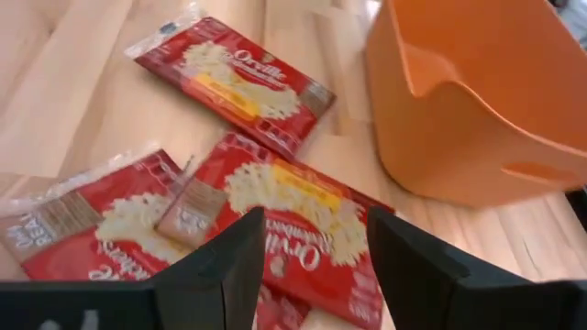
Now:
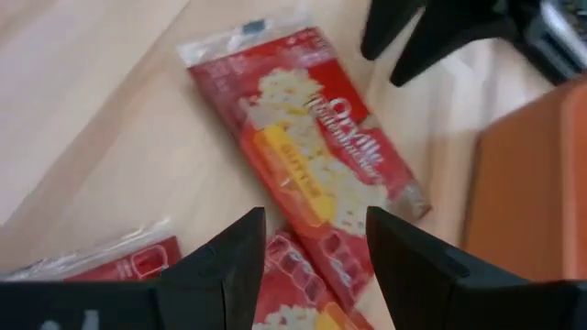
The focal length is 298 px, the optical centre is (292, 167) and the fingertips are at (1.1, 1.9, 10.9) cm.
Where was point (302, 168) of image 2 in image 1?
[228, 91]
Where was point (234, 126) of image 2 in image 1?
[175, 80]
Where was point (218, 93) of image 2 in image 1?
[159, 66]
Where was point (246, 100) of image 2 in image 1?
[177, 65]
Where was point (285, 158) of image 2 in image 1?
[214, 89]
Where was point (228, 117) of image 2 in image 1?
[170, 77]
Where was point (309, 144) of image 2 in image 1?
[228, 78]
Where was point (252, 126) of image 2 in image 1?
[187, 77]
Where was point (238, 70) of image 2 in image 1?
[166, 52]
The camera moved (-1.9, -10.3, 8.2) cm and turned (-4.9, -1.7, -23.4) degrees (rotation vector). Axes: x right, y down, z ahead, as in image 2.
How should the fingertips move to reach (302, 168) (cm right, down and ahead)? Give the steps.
In image 1: (228, 91)
Lens distortion: small
With the camera's turn undone = (228, 91) rotated by (4.9, 1.7, 23.4) degrees = (277, 46)
Parallax in y = 46 - 168 = -122 px
Pixels from centre = 46 - 167 = -121 px
Depth = (focal length × move down - pixels from centre × move ahead) / parallax = (298 × (-10.3) - (-121) × 8.2) / (-122) = (-3069.4 - (-992.2)) / (-122) = -2077.2 / (-122) = 17.0 cm
Right of the camera = (x - centre x) × depth / focal length = (302 - 292) × 17.0 / 298 = 0.6 cm
Down from the camera = (y - centre y) × depth / focal length = (168 - 167) × 17.0 / 298 = 0.1 cm
From the fingertips = (right, down, depth) - fingertips = (0.6, 0.1, 17.0) - (1.1, 1.9, 10.9) = (-0.5, -1.8, 6.1) cm
If I closed now, would that point be between the fingertips? no
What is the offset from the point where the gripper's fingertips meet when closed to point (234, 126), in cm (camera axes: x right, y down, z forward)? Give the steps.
In image 1: (175, 80)
Lens distortion: small
With the camera's turn undone = (175, 80) rotated by (4.9, 1.7, 23.4) degrees = (231, 14)
Parallax in y = 14 - 126 = -112 px
Pixels from centre = 14 - 167 = -153 px
Depth = (focal length × move down - pixels from centre × move ahead) / parallax = (298 × (-10.3) - (-153) × 8.2) / (-112) = (-3069.4 - (-1254.6)) / (-112) = -1814.8 / (-112) = 16.2 cm
Right of the camera = (x - centre x) × depth / focal length = (234 - 292) × 16.2 / 298 = -3.2 cm
Down from the camera = (y - centre y) × depth / focal length = (126 - 167) × 16.2 / 298 = -2.2 cm
From the fingertips = (right, down, depth) - fingertips = (-3.2, -2.2, 16.2) - (1.1, 1.9, 10.9) = (-4.3, -4.1, 5.3) cm
If I closed now, would that point be between the fingertips? no
